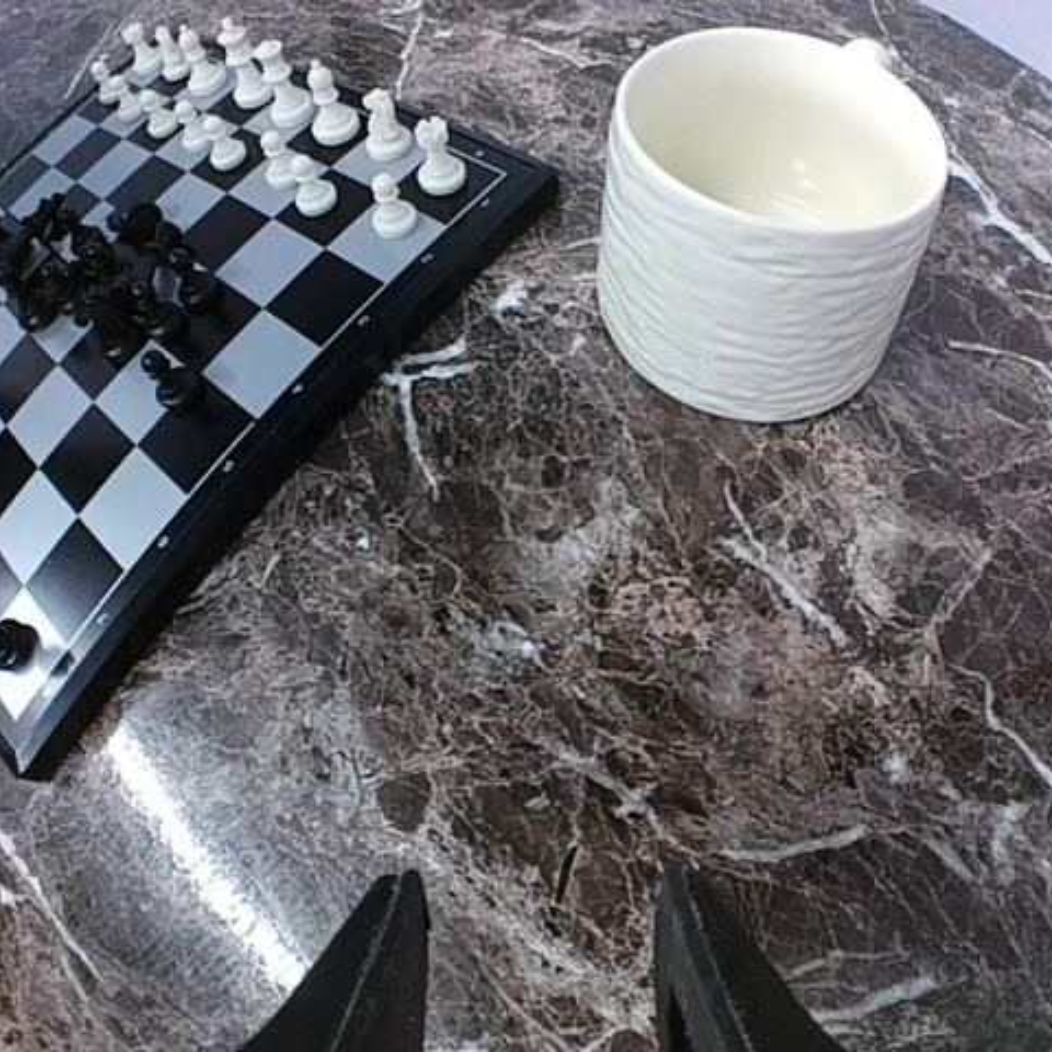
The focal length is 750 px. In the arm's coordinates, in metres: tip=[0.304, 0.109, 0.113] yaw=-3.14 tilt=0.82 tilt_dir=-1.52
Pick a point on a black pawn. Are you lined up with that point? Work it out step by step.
Black pawn: pixel (12, 645)
Spot straight below the gripper: (562, 859)
Offset right in the picture ≈ -0.175 m
Offset up in the picture ≈ 0.051 m
Picture right, in the arm's axes = (cos(yaw), sin(yaw)) = (cos(-3.14), sin(-3.14)) = (-1.000, -0.002)
Picture up, in the arm's axes = (-sin(yaw), cos(yaw)) = (0.002, -1.000)
Move = offset right * picture right + offset up * picture up = -0.175 * (-1.000, -0.002) + 0.051 * (0.002, -1.000) = (0.175, -0.051) m
Target = tip + move = (0.304, 0.109) + (0.175, -0.051) = (0.479, 0.058) m
Distance to move = sqrt(0.175^2 + (-0.051)^2) = 0.182 m
Lined up (within 0.02 m)? 0.182 >= 0.02, so no
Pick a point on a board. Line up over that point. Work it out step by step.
Board: pixel (36, 494)
Spot straight below the gripper: (562, 859)
Offset right in the picture ≈ -0.185 m
Offset up in the picture ≈ 0.107 m
Picture right, in the arm's axes = (cos(yaw), sin(yaw)) = (cos(-3.14), sin(-3.14)) = (-1.000, -0.002)
Picture up, in the arm's axes = (-sin(yaw), cos(yaw)) = (0.002, -1.000)
Move = offset right * picture right + offset up * picture up = -0.185 * (-1.000, -0.002) + 0.107 * (0.002, -1.000) = (0.185, -0.107) m
Target = tip + move = (0.304, 0.109) + (0.185, -0.107) = (0.489, 0.002) m
Distance to move = sqrt(0.185^2 + (-0.107)^2) = 0.214 m
Lined up before the move (within 0.02 m)? 0.214 >= 0.02, so no
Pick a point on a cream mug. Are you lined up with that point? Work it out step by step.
Cream mug: pixel (781, 169)
Spot straight below the gripper: (562, 859)
Offset right in the picture ≈ 0.074 m
Offset up in the picture ≈ 0.200 m
Picture right, in the arm's axes = (cos(yaw), sin(yaw)) = (cos(-3.14), sin(-3.14)) = (-1.000, -0.002)
Picture up, in the arm's axes = (-sin(yaw), cos(yaw)) = (0.002, -1.000)
Move = offset right * picture right + offset up * picture up = 0.074 * (-1.000, -0.002) + 0.200 * (0.002, -1.000) = (-0.074, -0.200) m
Target = tip + move = (0.304, 0.109) + (-0.074, -0.200) = (0.230, -0.091) m
Distance to move = sqrt((-0.074)^2 + (-0.200)^2) = 0.213 m
Lined up (within 0.02 m)? 0.213 >= 0.02, so no
